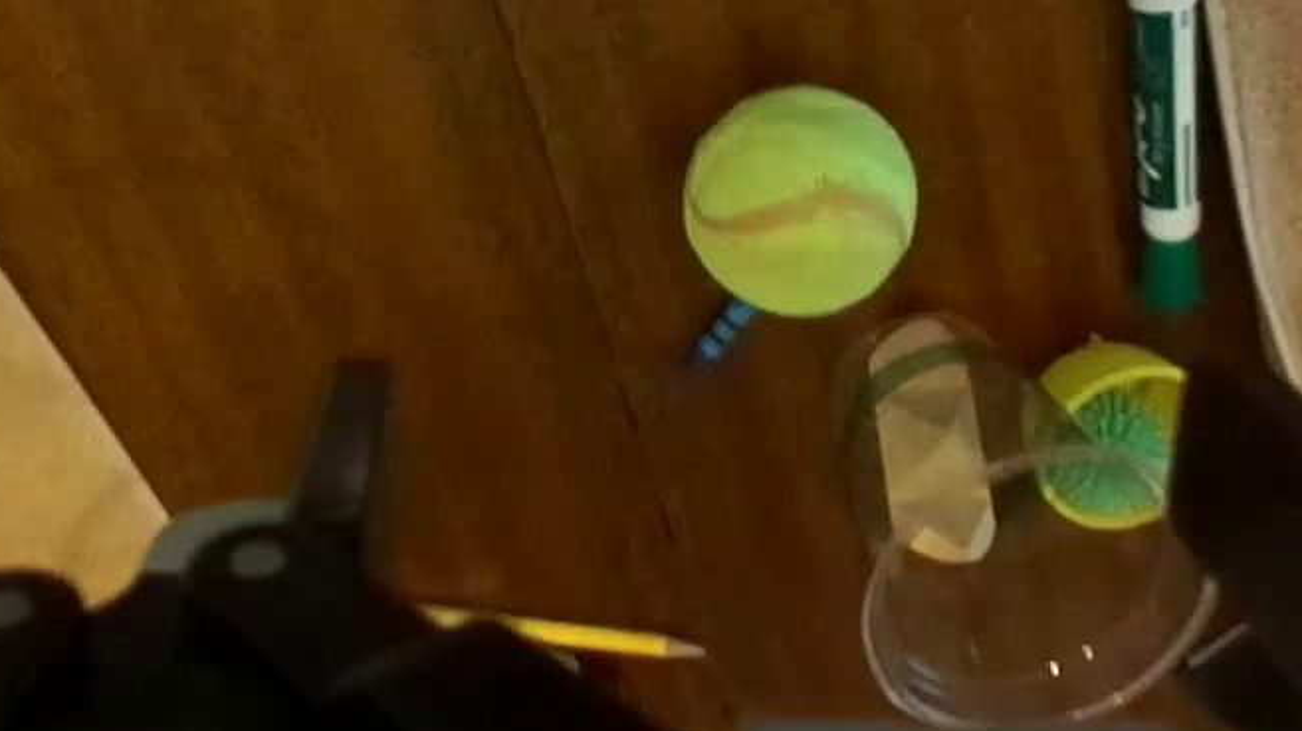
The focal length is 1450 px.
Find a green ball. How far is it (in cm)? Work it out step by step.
Pixel: (797, 171)
Edges: (684, 201), (916, 201)
Size in pixels = 916 - 684 = 232 px
Actual size ≈ 6.1 cm
Distance = focal length × actual size / size in pixels = 1450 × 6.1 / 232 = 38.1 cm
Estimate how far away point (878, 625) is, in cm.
38.6
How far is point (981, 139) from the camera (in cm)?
43.9
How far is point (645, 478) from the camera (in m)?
0.49
